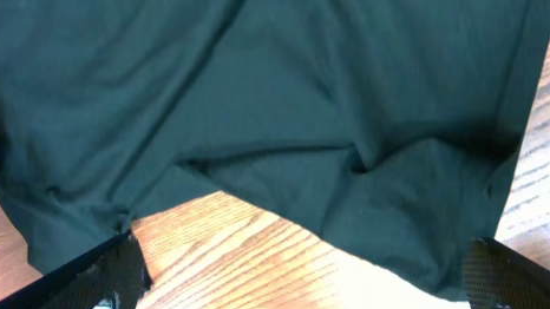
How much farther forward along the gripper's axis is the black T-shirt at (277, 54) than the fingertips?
For the fingertips to be even with the black T-shirt at (277, 54), the arm must advance 8.1 inches.
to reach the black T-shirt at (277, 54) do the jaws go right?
No
